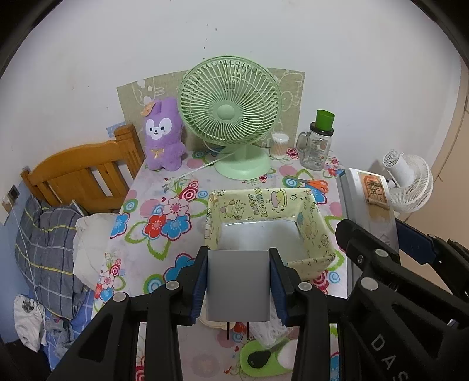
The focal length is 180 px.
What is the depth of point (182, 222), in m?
0.403
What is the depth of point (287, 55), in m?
0.374
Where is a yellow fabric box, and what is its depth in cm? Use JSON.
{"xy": [315, 223], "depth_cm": 29.5}
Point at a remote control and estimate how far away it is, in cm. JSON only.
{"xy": [371, 202], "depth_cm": 9.6}
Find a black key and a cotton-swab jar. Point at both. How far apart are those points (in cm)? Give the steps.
Black key: pixel (259, 357), depth: about 20.7 cm
Cotton-swab jar: pixel (279, 145), depth: about 52.5 cm
Offset across the image: about 43.6 cm
Depth offset = 52.5 - 20.7 = 31.8 cm
Straight-line distance = sqrt(offset across the image^2 + depth offset^2) = sqrt(43.6^2 + 31.8^2) = 54.0 cm
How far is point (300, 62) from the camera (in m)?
0.387
